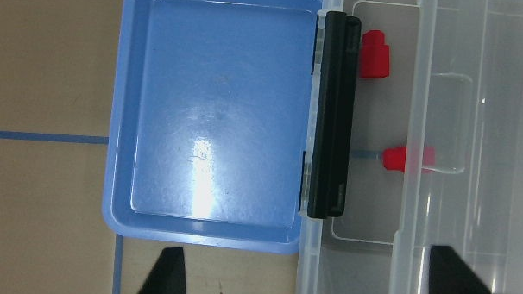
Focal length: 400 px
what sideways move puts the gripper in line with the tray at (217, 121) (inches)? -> 4 to the left
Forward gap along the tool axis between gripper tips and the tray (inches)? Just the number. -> 14
